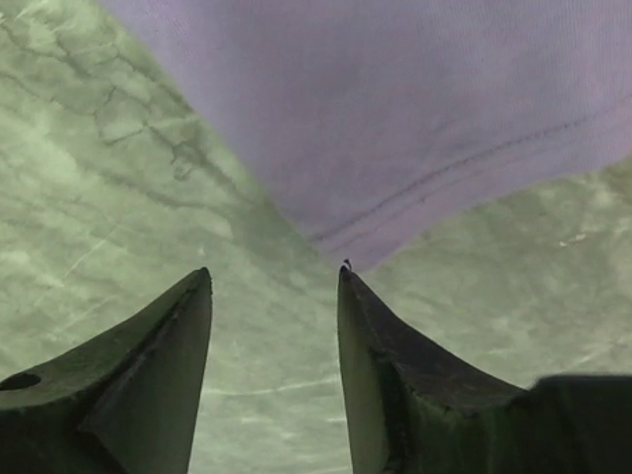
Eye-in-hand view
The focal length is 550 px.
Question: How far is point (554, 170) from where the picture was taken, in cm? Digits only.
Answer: 16

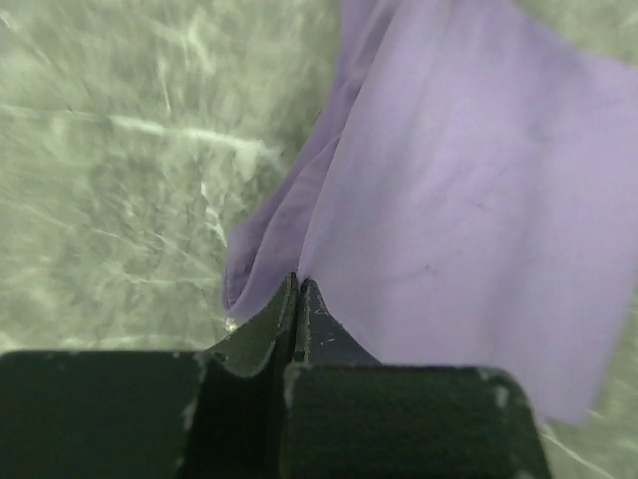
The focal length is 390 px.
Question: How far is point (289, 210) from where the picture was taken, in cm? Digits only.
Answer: 23

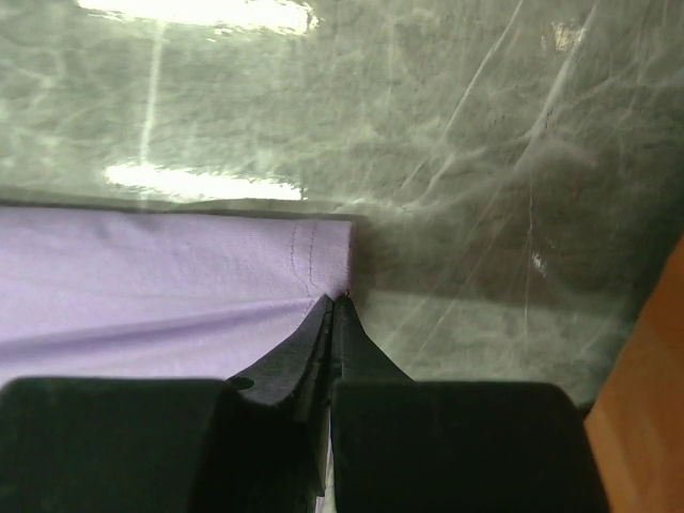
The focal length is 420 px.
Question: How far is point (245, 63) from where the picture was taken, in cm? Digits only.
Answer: 13

